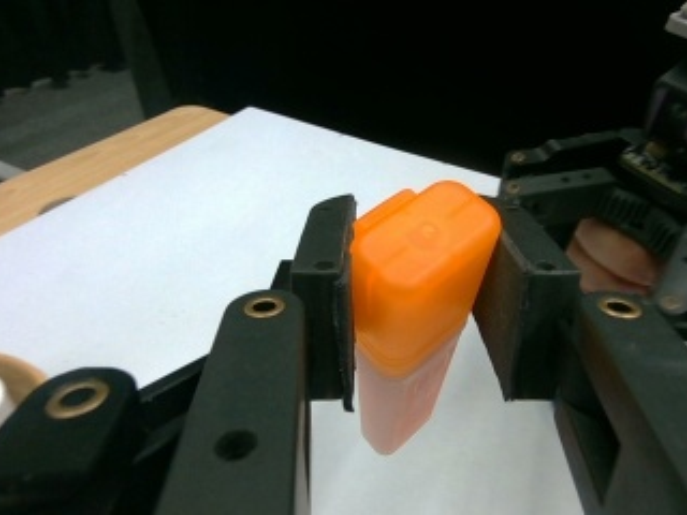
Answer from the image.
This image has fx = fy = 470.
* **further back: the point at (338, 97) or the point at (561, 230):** point at (338, 97)
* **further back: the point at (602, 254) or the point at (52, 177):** point at (52, 177)
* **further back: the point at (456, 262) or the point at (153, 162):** point at (153, 162)
